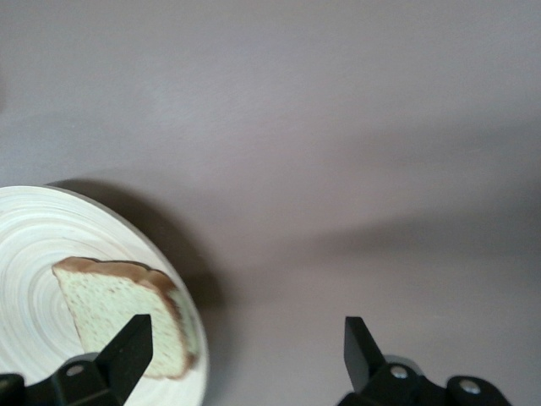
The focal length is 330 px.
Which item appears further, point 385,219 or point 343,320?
point 343,320

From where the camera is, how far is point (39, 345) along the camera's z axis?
0.363 m

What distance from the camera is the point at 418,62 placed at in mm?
229

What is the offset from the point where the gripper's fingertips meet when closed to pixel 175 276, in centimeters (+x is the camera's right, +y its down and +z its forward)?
(-7.2, 0.1, 11.4)

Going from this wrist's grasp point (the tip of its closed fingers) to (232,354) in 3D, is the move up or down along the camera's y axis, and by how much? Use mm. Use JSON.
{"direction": "down", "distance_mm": 94}

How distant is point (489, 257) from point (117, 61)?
343 millimetres

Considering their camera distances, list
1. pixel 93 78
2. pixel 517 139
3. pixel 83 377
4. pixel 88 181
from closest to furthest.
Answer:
1. pixel 83 377
2. pixel 517 139
3. pixel 93 78
4. pixel 88 181

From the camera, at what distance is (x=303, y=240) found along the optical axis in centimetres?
28.3

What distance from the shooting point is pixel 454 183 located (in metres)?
0.246

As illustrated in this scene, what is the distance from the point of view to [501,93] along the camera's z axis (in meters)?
0.224

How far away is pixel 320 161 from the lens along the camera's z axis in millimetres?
262

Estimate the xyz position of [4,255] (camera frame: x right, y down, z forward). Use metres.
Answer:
(-0.268, 0.051, 0.324)

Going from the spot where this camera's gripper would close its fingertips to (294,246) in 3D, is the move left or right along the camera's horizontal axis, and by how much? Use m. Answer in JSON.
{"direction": "right", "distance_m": 0.030}

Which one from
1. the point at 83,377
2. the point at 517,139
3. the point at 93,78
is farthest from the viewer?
the point at 93,78

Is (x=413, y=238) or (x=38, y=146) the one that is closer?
(x=413, y=238)

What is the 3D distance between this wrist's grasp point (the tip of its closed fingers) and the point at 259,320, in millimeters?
159

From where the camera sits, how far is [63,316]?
0.348 meters

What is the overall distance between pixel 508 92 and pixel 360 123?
100 mm

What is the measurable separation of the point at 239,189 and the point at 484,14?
214 mm

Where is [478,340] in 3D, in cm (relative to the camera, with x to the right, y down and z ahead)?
(17.5, 11.5, 27.4)

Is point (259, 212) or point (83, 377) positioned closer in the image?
point (83, 377)

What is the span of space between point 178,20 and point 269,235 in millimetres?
189

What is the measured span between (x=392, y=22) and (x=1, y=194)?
34.6cm

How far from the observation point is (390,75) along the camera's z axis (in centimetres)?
23.5

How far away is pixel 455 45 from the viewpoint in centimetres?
22.2

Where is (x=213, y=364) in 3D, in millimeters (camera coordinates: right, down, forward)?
(-62, 168, 341)

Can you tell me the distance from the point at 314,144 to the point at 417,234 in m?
0.110
